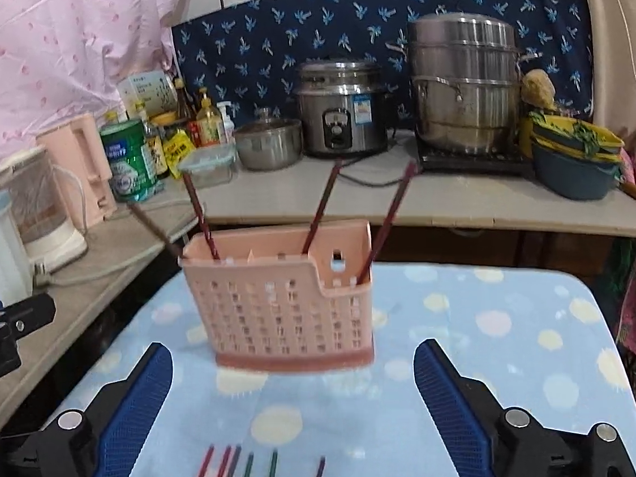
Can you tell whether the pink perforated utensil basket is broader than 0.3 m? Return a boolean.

false

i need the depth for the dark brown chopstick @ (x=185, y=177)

0.367 m

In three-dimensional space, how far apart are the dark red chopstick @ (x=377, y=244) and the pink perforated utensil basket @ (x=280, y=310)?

0.116 m

